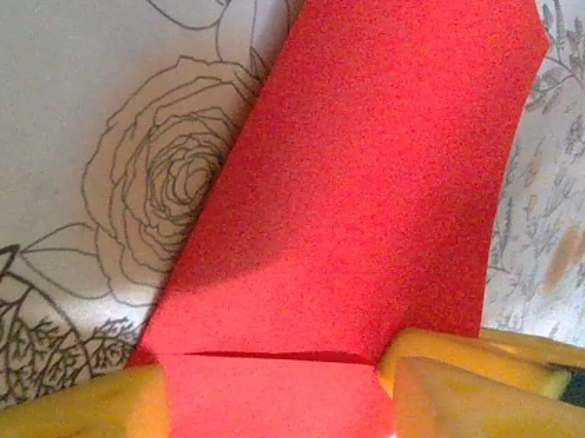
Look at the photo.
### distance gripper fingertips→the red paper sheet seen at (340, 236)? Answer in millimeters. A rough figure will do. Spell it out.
Thirty-three millimetres.

